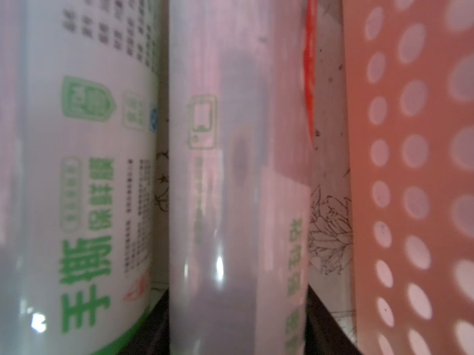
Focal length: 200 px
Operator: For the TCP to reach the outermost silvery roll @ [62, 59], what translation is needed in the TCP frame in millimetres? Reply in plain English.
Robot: 43 millimetres to the left, 89 millimetres up and 8 millimetres back in the gripper frame.
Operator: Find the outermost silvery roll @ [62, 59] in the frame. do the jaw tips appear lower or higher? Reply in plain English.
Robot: In the frame, the jaw tips appear lower than the outermost silvery roll @ [62, 59].
